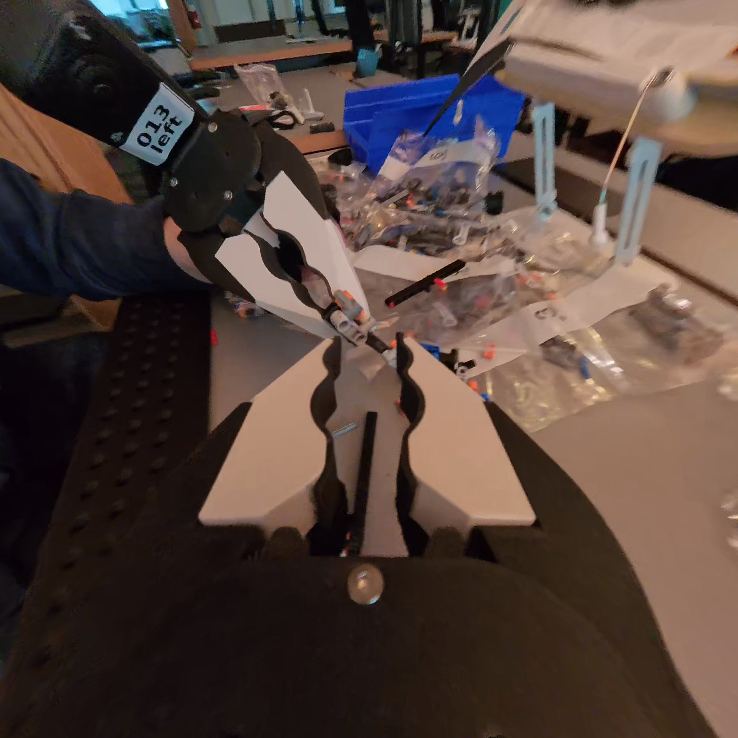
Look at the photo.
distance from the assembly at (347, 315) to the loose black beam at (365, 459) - 11.9 cm
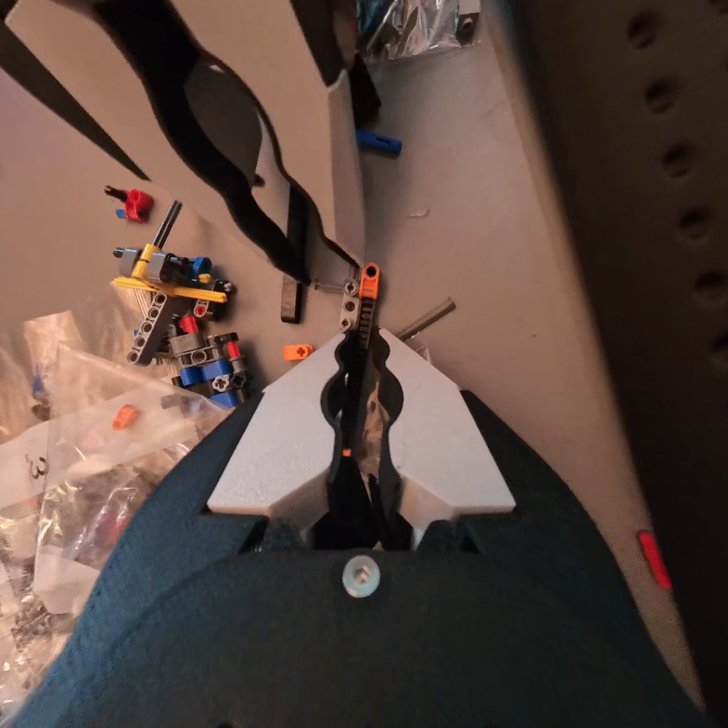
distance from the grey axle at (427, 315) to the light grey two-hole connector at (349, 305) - 3.8 cm
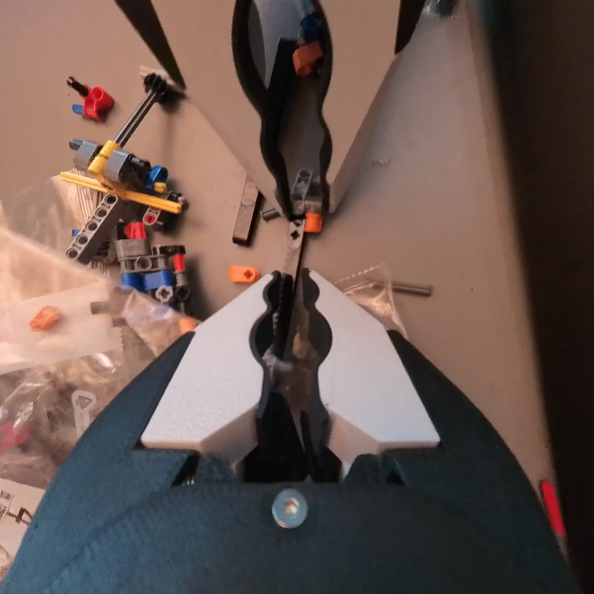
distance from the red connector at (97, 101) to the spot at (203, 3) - 11.8 cm
